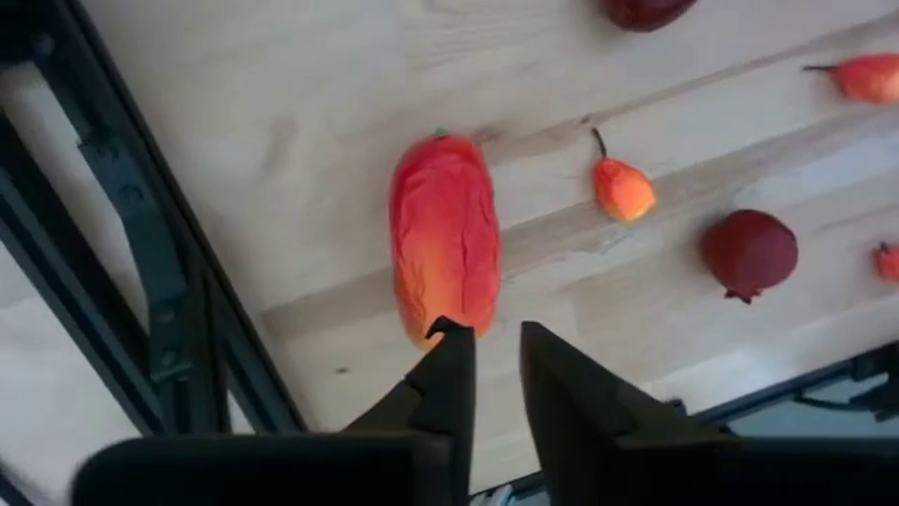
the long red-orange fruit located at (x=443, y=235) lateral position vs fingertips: left by 1.5 centimeters
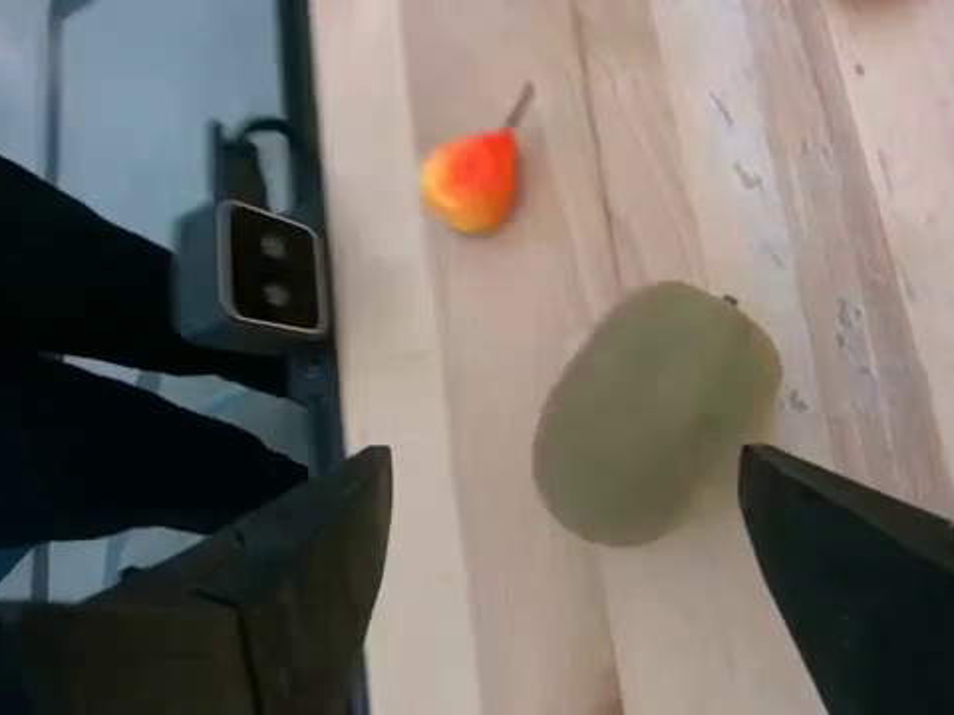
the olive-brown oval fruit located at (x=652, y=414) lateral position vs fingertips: right by 2.4 centimeters
